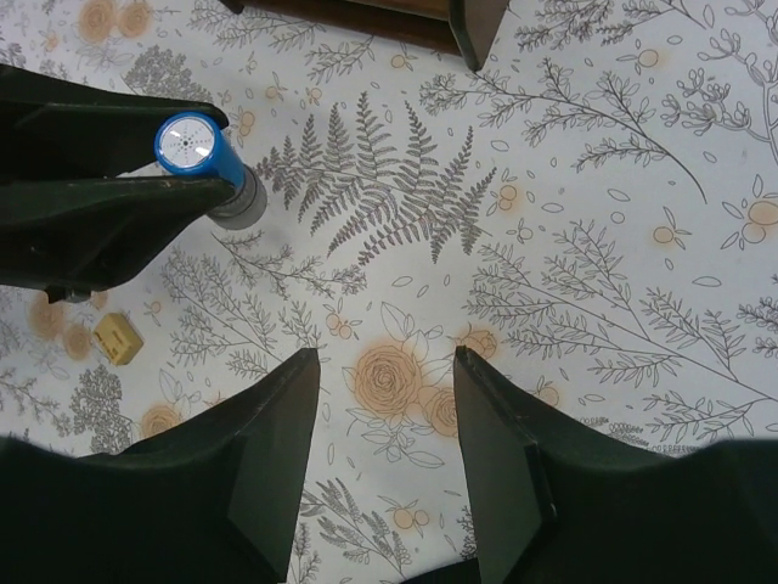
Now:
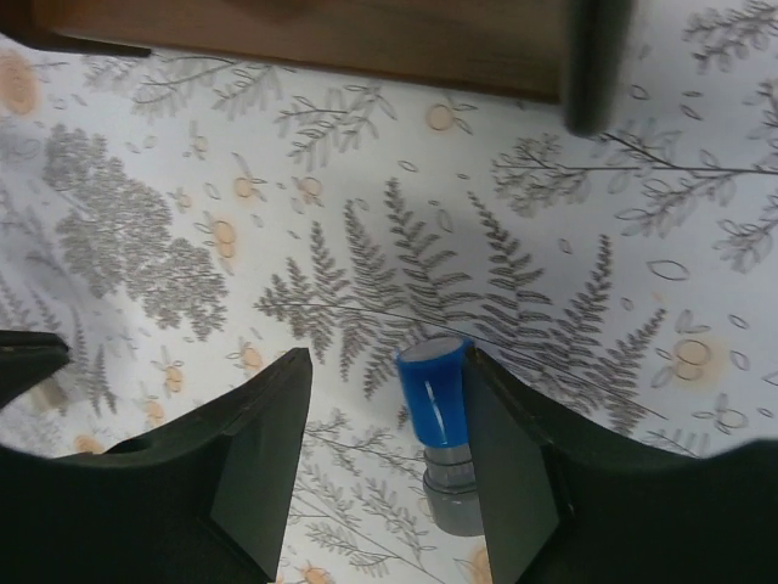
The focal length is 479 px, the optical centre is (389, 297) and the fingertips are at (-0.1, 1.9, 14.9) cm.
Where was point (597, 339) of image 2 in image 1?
[460, 186]
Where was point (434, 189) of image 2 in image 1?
[386, 98]
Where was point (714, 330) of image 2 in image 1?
[519, 179]
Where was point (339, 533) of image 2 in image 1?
[255, 357]
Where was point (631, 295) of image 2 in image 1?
[480, 159]
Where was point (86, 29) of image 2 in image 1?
out of view
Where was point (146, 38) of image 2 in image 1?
out of view
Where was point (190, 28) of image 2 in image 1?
out of view
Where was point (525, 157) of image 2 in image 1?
[437, 84]
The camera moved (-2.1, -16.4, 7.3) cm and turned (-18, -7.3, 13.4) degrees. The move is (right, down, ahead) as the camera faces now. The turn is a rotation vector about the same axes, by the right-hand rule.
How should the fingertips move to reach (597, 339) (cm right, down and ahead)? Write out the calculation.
Same point in image 1: (460, 186)
Lens distortion: small
With the camera's turn undone = (460, 186) rotated by (18, 7.3, -13.4) degrees = (486, -21)
Shift in y = -21 - 339 = -360 px
Pixels from centre = -21 - 297 = -318 px
Depth = (focal length · move down - pixels from centre · move ahead) / shift = (479 · (-16.4) - (-318) · 7.3) / (-360) = (-7855.6 - (-2321.4)) / (-360) = -5534.2 / (-360) = 15.4 cm
Right of the camera = (x - centre x) · depth / focal length = (597 - 389) · 15.4 / 479 = 6.7 cm
Down from the camera = (y - centre y) · depth / focal length = (339 - 297) · 15.4 / 479 = 1.4 cm
Offset = (right, down, depth) - fingertips = (6.7, 1.4, 15.4) - (-0.1, 1.9, 14.9) = (6.8, -0.5, 0.5) cm
Would closing now pinch that exact spot? no
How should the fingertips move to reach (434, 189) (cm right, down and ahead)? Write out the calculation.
Same point in image 1: (386, 98)
Lens distortion: small
With the camera's turn undone = (386, 98) rotated by (18, 7.3, -13.4) degrees = (377, -112)
Shift in y = -112 - 189 = -301 px
Pixels from centre = -112 - 297 = -409 px
Depth = (focal length · move down - pixels from centre · move ahead) / shift = (479 · (-16.4) - (-409) · 7.3) / (-301) = (-7855.6 - (-2985.7)) / (-301) = -4869.9 / (-301) = 16.2 cm
Right of the camera = (x - centre x) · depth / focal length = (434 - 389) · 16.2 / 479 = 1.5 cm
Down from the camera = (y - centre y) · depth / focal length = (189 - 297) · 16.2 / 479 = -3.7 cm
Offset = (right, down, depth) - fingertips = (1.5, -3.7, 16.2) - (-0.1, 1.9, 14.9) = (1.6, -5.6, 1.3) cm
Would closing now pinch that exact spot? no
